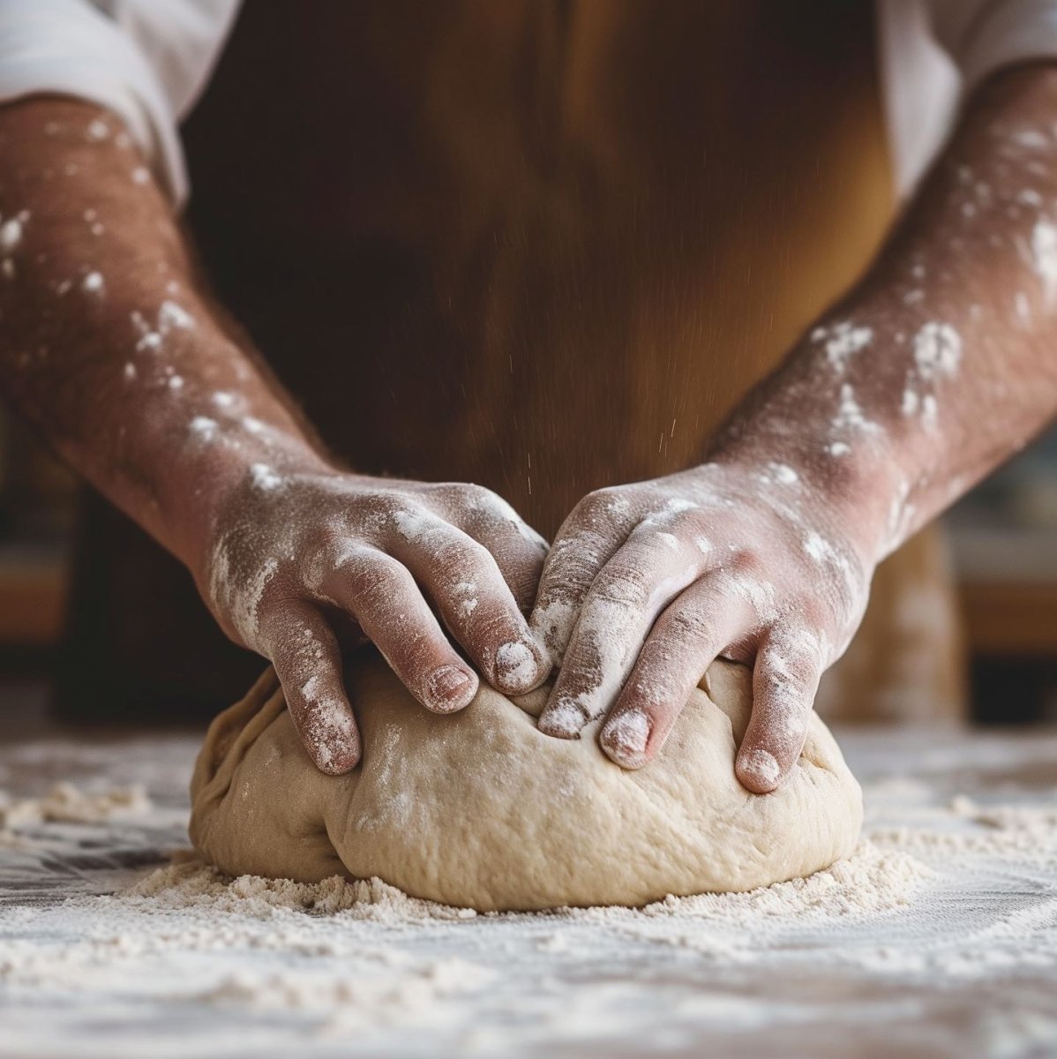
The z-distance from the camera to the raw dough near [513, 799] is 754 millimetres.
Relative to the camera, point [956, 253] sits at a depth of 1022 millimetres.
Between point [559, 652] and point [882, 274], the nearer to the camera turns out to be point [559, 652].
The distance from the raw dough near [513, 799] to point [47, 109] is 526 millimetres.
As the crow flies, point [956, 253] to point [559, 652] is 375 millimetres.
In this image, the depth of point [47, 109] is roughly 1069 millimetres.
